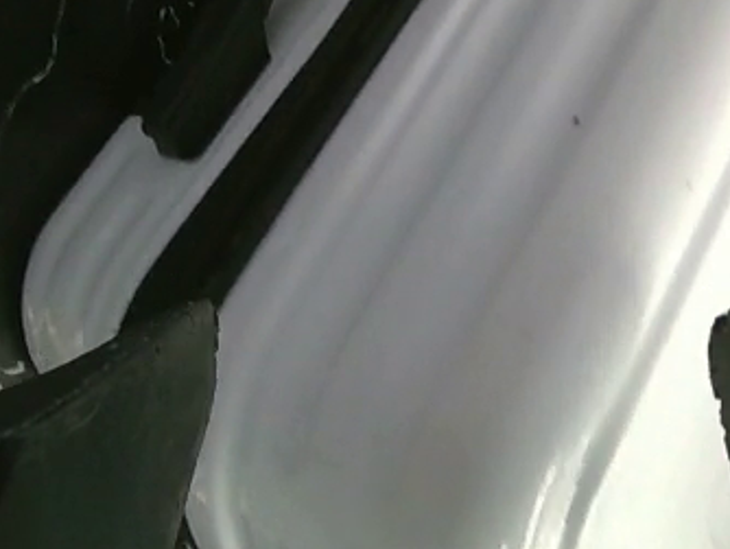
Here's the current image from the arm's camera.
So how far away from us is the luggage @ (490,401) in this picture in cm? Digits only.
17.1
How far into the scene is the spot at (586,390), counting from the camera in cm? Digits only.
16.7
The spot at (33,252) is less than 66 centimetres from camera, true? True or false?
true
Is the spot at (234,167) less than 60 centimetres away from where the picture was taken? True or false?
true
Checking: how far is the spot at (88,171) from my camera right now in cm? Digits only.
32.2
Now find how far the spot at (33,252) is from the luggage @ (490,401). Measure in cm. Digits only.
20.9
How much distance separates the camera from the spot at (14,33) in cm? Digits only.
30.5
